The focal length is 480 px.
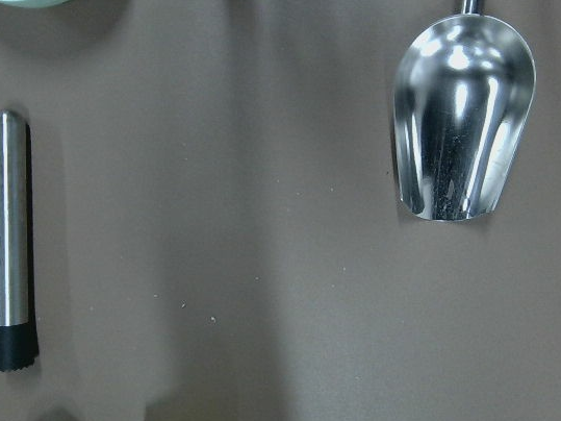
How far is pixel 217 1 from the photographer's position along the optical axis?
388 mm

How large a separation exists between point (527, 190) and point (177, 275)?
283mm

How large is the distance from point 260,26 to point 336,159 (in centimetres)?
12.3

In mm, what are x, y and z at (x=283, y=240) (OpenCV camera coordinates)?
(3, 24, 384)

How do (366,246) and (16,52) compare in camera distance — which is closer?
(366,246)

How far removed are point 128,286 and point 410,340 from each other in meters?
0.230

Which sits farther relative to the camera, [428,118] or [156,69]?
[156,69]

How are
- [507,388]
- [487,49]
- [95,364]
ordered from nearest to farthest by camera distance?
[487,49]
[507,388]
[95,364]

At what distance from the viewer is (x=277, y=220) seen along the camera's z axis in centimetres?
38.5

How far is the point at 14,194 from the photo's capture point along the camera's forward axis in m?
0.388

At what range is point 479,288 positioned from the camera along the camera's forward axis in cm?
37.0

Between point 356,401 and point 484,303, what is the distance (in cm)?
12.6

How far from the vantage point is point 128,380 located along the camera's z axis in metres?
0.397

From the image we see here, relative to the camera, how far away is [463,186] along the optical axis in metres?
0.351

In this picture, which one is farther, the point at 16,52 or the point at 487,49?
the point at 16,52

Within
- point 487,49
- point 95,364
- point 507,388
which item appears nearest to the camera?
point 487,49

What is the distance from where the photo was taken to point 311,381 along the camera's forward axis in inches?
15.08

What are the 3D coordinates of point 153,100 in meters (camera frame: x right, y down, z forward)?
(-0.103, -0.090, 0.394)

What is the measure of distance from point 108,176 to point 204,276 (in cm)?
11.4

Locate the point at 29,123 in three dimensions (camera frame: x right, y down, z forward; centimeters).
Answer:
(-20.9, -7.2, 40.4)

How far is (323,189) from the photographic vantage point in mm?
381

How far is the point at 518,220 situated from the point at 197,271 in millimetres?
255

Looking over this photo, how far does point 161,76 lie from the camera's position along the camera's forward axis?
0.393 meters
